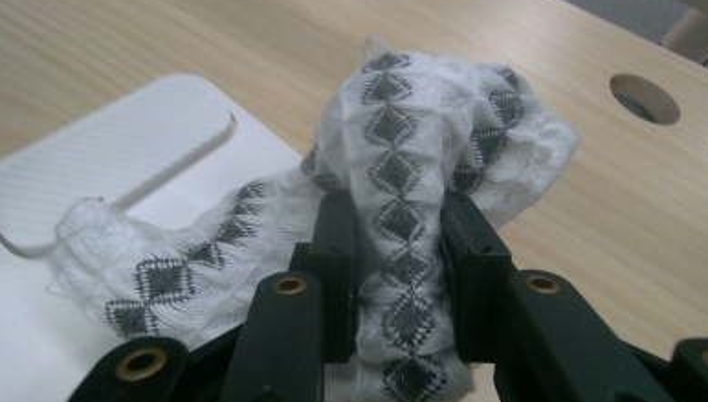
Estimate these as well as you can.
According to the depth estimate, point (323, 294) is 2.9 inches from the camera.
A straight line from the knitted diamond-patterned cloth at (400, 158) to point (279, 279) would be 1.4 inches long.
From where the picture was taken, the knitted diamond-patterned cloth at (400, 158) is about 3.4 inches away.
